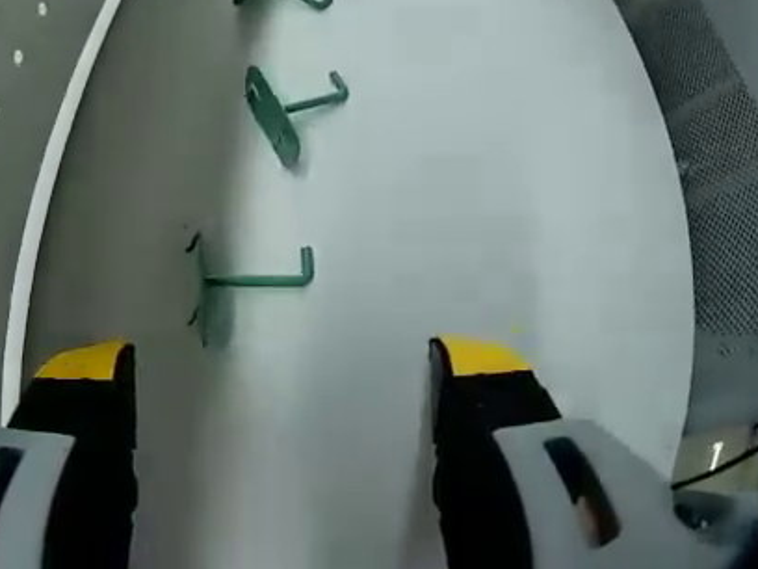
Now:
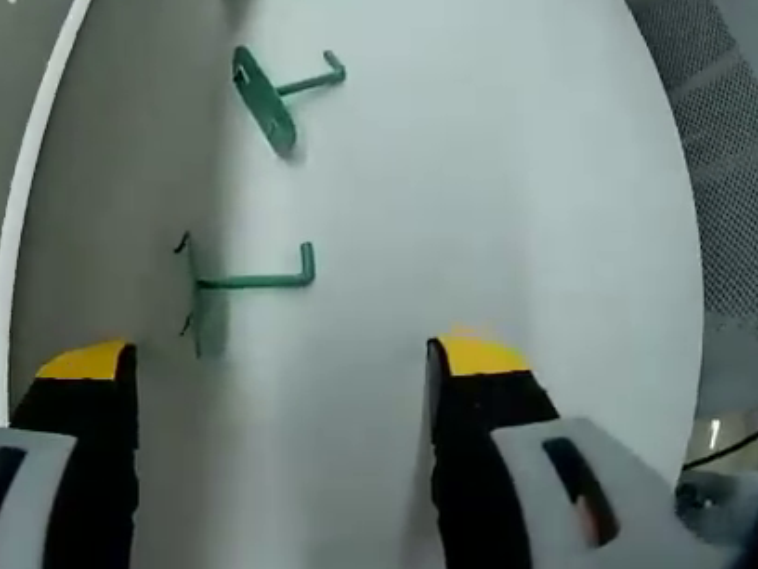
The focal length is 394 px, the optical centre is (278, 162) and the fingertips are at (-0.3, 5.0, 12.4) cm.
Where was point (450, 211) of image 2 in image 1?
[445, 221]
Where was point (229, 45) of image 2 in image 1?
[242, 65]
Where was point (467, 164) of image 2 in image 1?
[462, 178]
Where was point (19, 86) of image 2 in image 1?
[45, 94]
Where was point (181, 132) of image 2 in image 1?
[195, 143]
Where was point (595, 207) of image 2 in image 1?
[590, 221]
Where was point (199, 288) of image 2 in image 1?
[207, 285]
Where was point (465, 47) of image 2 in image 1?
[464, 67]
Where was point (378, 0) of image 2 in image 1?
[383, 23]
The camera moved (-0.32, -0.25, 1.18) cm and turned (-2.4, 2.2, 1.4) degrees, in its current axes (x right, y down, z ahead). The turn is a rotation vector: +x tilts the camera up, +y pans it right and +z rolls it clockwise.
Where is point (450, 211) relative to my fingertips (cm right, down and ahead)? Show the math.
Same point in image 1: (445, 221)
Lens distortion: small
Without the rotation = (445, 221) rotated by (2.4, -2.2, -1.4) degrees = (428, 200)
Parallax in x = 428 − 450 = -22 px
Pixels from centre = 428 − 278 = 150 px
Depth = (focal length × move right − pixels from centre × move ahead) ÷ parallax = (394 × (-0.32) − 150 × 1.18) ÷ (-22) = (-126.08 − 177) ÷ (-22) = -303.08 ÷ (-22) = 13.8 cm
Right of the camera ≈ 6.5 cm
Down from the camera ≈ 1.8 cm
From the fingertips = (right, down, depth) − fingertips = (6.5, 1.8, 13.8) − (-0.3, 5.0, 12.4) = (6.8, -3.2, 1.4) cm
Between the fingers? no
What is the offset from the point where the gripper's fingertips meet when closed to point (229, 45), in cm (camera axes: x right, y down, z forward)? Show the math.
Same point in image 1: (242, 65)
Lens distortion: small
Without the rotation = (242, 65) rotated by (2.4, -2.2, -1.4) degrees = (224, 48)
Parallax in x = 224 − 229 = -5 px, too small to triangulate
Depth by eye ≈ 16.4 cm
Right of the camera = (x − centre x) × depth ÷ focal length = (229 − 278) × 16.4 ÷ 394 = -2.0 cm
Down from the camera = (y − centre y) × depth ÷ focal length = (45 − 162) × 16.4 ÷ 394 = -4.9 cm
From the fingertips = (right, down, depth) − fingertips = (-2.0, -4.9, 16.4) − (-0.3, 5.0, 12.4) = (-1.7, -9.9, 4.0) cm
Between the fingers? no
